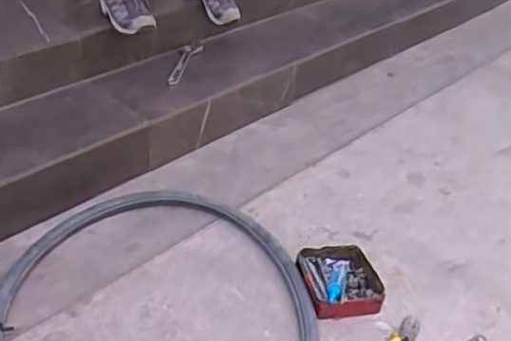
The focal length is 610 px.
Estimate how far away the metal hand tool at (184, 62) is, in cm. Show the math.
Edges: (200, 44), (169, 86)
Actual size across the view ≈ 16.8 cm
Size in pixels = √((200 - 169)² + (86 - 44)²) = 52 px
Depth = focal length × actual size / size in pixels = 610 × 16.8 / 52 = 197.1 cm
